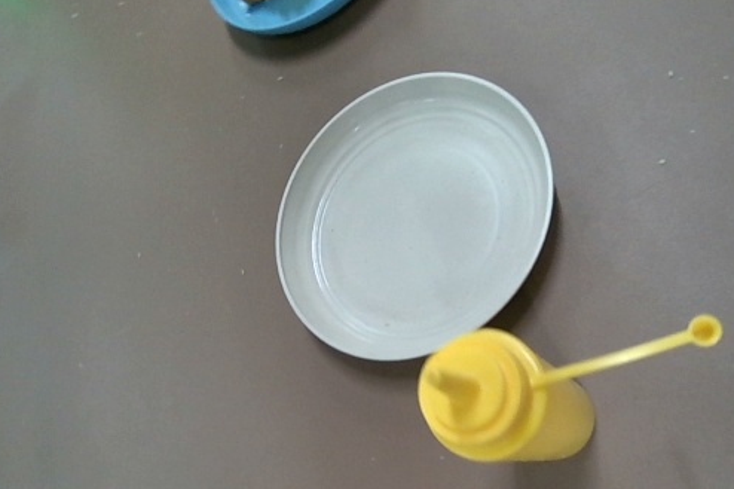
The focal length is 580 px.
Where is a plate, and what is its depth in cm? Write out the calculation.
Position in the image: (412, 225)
Endpoints: (305, 324), (522, 107)
Apparent size = sqrt((522 - 305)**2 + (324 - 107)**2) = 307 px
Physical size ~ 19.7 cm
Distance = focal length * physical size / apparent size = 580 * 19.7 / 307 = 37.2 cm
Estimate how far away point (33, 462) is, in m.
0.505
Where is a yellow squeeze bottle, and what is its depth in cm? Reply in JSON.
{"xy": [495, 403], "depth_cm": 18.9}
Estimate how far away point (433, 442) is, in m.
0.357
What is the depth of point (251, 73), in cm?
50.1
